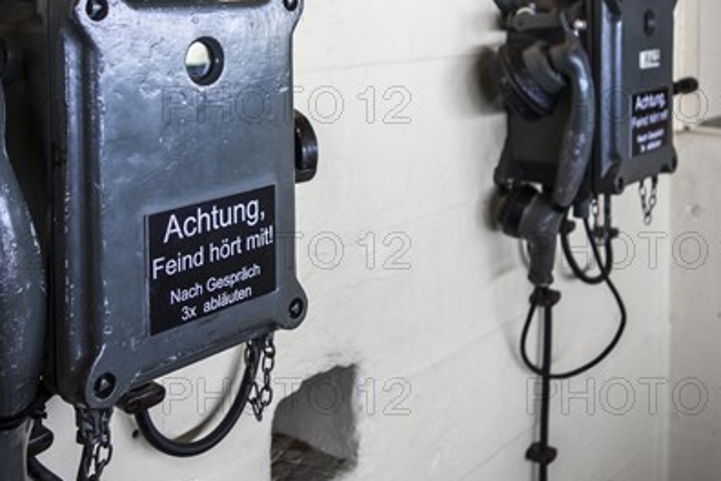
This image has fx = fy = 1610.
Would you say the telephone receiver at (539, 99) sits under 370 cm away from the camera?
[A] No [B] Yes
B
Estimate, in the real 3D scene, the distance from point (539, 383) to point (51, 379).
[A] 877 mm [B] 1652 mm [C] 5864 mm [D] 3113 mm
A
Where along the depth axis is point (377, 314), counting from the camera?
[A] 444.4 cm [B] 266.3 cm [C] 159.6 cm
C
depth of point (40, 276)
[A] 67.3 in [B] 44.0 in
B
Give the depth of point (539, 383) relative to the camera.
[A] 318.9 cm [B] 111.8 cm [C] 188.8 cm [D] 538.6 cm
C
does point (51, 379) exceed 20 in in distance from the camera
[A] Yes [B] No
A
